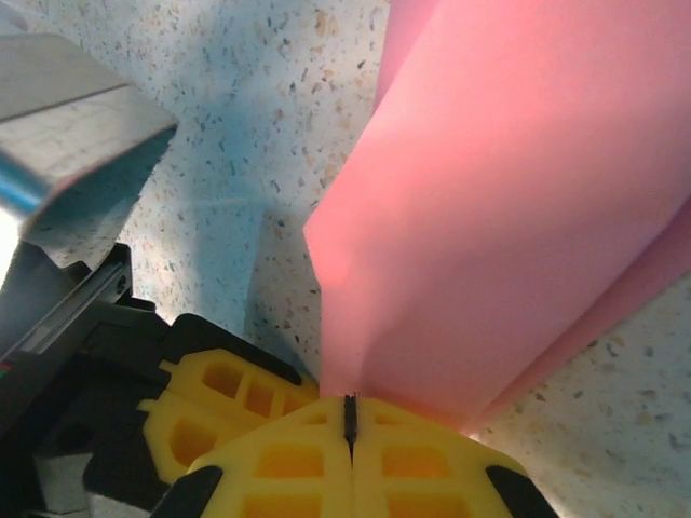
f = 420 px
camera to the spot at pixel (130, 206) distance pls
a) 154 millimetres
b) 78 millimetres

b) 78 millimetres

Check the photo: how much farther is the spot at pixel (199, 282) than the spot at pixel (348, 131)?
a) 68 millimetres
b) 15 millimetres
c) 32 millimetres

a) 68 millimetres

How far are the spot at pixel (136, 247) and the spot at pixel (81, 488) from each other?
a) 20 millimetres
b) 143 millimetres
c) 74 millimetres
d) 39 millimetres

b) 143 millimetres

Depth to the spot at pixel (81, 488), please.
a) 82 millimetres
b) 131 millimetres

a) 82 millimetres

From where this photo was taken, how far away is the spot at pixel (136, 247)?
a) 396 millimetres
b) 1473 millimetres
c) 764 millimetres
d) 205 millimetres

d) 205 millimetres

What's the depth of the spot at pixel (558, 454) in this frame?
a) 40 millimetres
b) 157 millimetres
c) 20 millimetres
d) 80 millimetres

d) 80 millimetres

